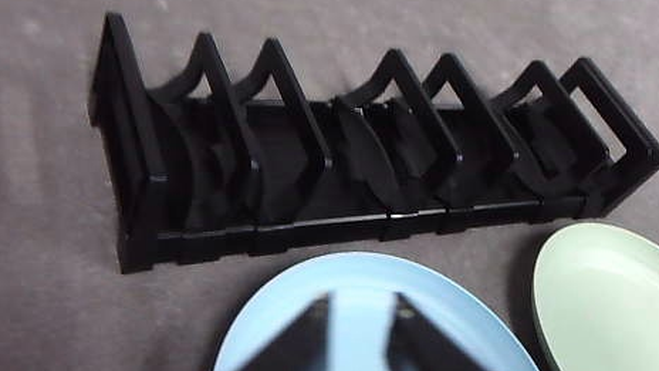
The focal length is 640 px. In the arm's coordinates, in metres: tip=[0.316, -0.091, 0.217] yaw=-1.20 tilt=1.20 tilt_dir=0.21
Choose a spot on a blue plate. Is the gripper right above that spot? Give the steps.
Blue plate: pixel (379, 368)
Spot straight below the gripper: below the picture
Gap right in the picture ≈ 0.092 m
Gap up in the picture ≈ 0.117 m
Picture right, in the arm's axes = (cos(yaw), sin(yaw)) = (cos(-1.20), sin(-1.20)) = (0.362, -0.932)
Picture up, in the arm's axes = (-sin(yaw), cos(yaw)) = (0.932, 0.362)
Move = gap right × picture right + gap up × picture up = 0.092 × (0.362, -0.932) + 0.117 × (0.932, 0.362) = (0.142, -0.043) m
Goal = tip + move = (0.316, -0.091) + (0.142, -0.043) = (0.458, -0.134) m
Distance to move = √(0.142² + (-0.043)²) = 0.148 m
Lined up (within 0.02 m)? 0.148 ≥ 0.02, so no
